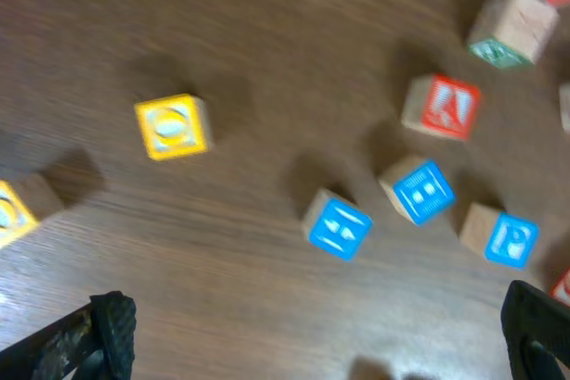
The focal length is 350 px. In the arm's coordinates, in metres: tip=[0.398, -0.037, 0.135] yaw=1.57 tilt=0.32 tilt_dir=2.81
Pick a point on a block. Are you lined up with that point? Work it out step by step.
Block: pixel (173, 118)
Where the gripper would land: (283, 202)
Error right in the picture ≈ -0.061 m
Error up in the picture ≈ 0.053 m
Picture right, in the arm's axes = (cos(yaw), sin(yaw)) = (cos(1.57), sin(1.57)) = (0.001, 1.000)
Picture up, in the arm's axes = (-sin(yaw), cos(yaw)) = (-1.000, 0.001)
Move = error right × picture right + error up × picture up = -0.061 × (0.001, 1.000) + 0.053 × (-1.000, 0.001) = (-0.053, -0.061) m
New position = tip + move = (0.398, -0.037) + (-0.053, -0.061) = (0.345, -0.098) m
Length of the move = √((-0.053)² + (-0.061)²) = 0.081 m
Lined up (within 0.02 m)? 0.081 ≥ 0.02, so no
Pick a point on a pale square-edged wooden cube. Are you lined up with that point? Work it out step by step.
Pale square-edged wooden cube: pixel (518, 20)
Where the gripper would land: (283, 202)
Error right in the picture ≈ 0.134 m
Error up in the picture ≈ 0.112 m
Picture right, in the arm's axes = (cos(yaw), sin(yaw)) = (cos(1.57), sin(1.57)) = (0.001, 1.000)
Picture up, in the arm's axes = (-sin(yaw), cos(yaw)) = (-1.000, 0.001)
Move = error right × picture right + error up × picture up = 0.134 × (0.001, 1.000) + 0.112 × (-1.000, 0.001) = (-0.112, 0.134) m
New position = tip + move = (0.398, -0.037) + (-0.112, 0.134) = (0.286, 0.097) m
Length of the move = √((-0.112)² + 0.134²) = 0.175 m
Lined up (within 0.02 m)? 0.175 ≥ 0.02, so no
